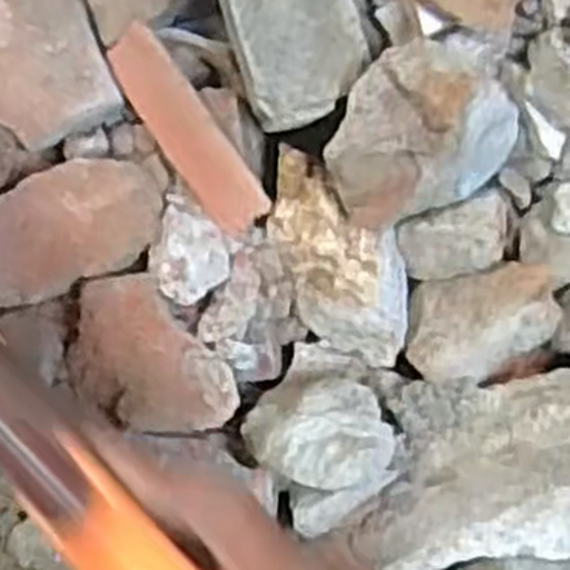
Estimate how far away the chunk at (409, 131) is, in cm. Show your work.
Opposite edges: (327, 176), (504, 87)
Physical size ≈ 11.1 cm
Size in the image = √((504 − 327)² + (176 − 87)²) = 198 px
Focal length ≈ 1080 px
Distance = focal length × physical size / size in the image = 1080 × 11.1 / 198 = 60.5 cm
